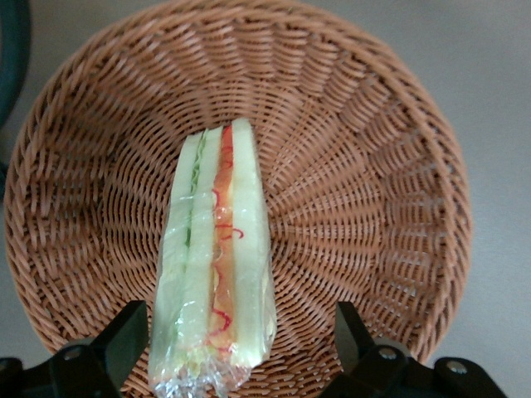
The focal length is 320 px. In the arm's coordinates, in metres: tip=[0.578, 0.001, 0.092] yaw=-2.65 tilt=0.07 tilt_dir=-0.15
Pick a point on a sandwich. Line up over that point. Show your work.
Sandwich: pixel (217, 260)
Going straight down, the gripper lands at: (243, 306)
Error right in the picture ≈ -0.010 m
Error up in the picture ≈ 0.027 m
Picture right, in the arm's axes = (cos(yaw), sin(yaw)) = (cos(-2.65), sin(-2.65)) = (-0.882, -0.472)
Picture up, in the arm's axes = (-sin(yaw), cos(yaw)) = (0.472, -0.882)
Move = error right × picture right + error up × picture up = -0.010 × (-0.882, -0.472) + 0.027 × (0.472, -0.882) = (0.022, -0.019) m
Target = tip + move = (0.578, 0.001) + (0.022, -0.019) = (0.600, -0.018) m
Distance to move = √(0.022² + (-0.019)²) = 0.029 m
Lined up before moving (within 0.02 m)? 0.029 ≥ 0.02, so no
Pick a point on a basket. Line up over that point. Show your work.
Basket: pixel (373, 207)
Going straight down, the gripper lands at: (243, 306)
Error right in the picture ≈ 0.086 m
Error up in the picture ≈ 0.039 m
Picture right, in the arm's axes = (cos(yaw), sin(yaw)) = (cos(-2.65), sin(-2.65)) = (-0.882, -0.472)
Picture up, in the arm's axes = (-sin(yaw), cos(yaw)) = (0.472, -0.882)
Move = error right × picture right + error up × picture up = 0.086 × (-0.882, -0.472) + 0.039 × (0.472, -0.882) = (-0.057, -0.075) m
Target = tip + move = (0.578, 0.001) + (-0.057, -0.075) = (0.521, -0.074) m
Distance to move = √((-0.057)² + (-0.075)²) = 0.094 m
Lined up before moving (within 0.02 m)? 0.094 ≥ 0.02, so no
